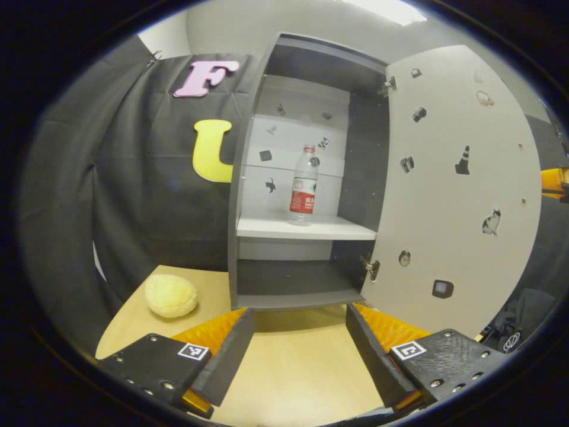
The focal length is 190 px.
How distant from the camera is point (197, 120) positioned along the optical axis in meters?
0.685

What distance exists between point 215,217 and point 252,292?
41.9 cm

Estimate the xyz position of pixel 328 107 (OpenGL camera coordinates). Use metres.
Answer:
(0.168, 0.494, -0.645)

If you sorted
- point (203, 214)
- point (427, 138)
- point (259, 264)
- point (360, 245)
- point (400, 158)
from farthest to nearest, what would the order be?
point (203, 214)
point (259, 264)
point (360, 245)
point (400, 158)
point (427, 138)

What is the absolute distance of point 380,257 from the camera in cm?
42.2

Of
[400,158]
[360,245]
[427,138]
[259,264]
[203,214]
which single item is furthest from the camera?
[203,214]

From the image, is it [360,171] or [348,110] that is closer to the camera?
[360,171]

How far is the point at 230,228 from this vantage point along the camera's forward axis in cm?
37.1

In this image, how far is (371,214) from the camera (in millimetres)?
504

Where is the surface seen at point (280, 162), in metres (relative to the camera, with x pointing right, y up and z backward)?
(-0.018, 0.205, -0.655)

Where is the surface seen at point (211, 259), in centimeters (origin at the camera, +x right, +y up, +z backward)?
(-33.3, -23.2, -78.9)

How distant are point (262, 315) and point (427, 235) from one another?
546 millimetres

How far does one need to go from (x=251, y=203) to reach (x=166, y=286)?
429mm

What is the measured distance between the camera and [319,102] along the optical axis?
636 millimetres

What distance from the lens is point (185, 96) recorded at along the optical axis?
0.647m

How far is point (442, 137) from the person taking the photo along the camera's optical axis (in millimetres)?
242

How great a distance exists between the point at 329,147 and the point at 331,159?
0.179ft

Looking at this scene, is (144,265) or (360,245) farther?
(144,265)

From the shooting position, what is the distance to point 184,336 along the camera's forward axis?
0.083 m

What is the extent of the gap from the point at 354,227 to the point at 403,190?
0.672ft

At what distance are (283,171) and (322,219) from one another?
0.238 metres

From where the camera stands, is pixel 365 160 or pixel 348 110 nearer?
pixel 365 160

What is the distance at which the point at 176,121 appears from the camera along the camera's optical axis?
2.151 ft
